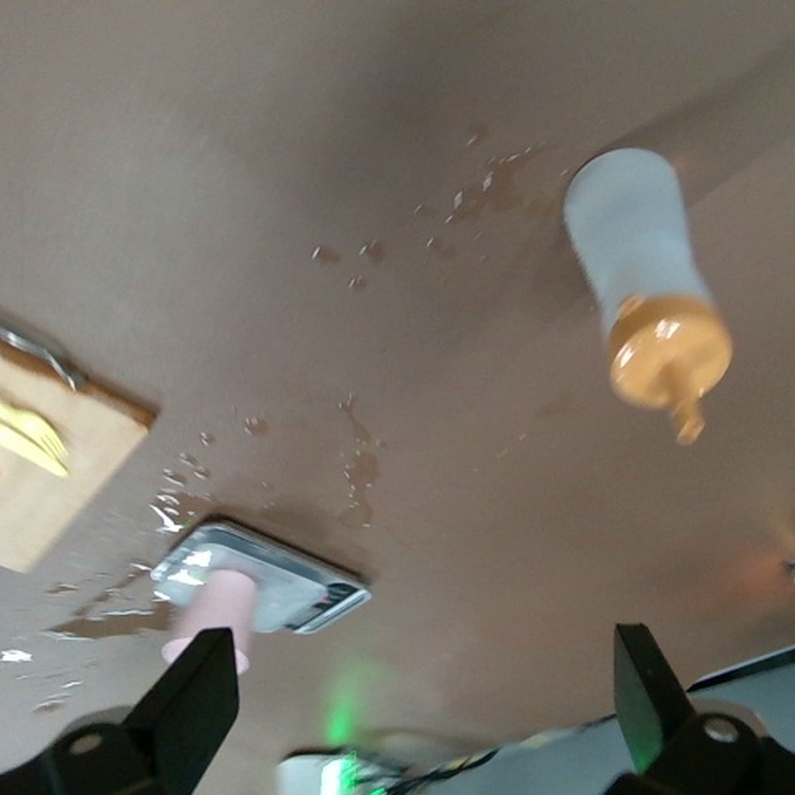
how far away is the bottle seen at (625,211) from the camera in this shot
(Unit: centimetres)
33.9
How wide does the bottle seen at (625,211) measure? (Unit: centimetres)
4.9
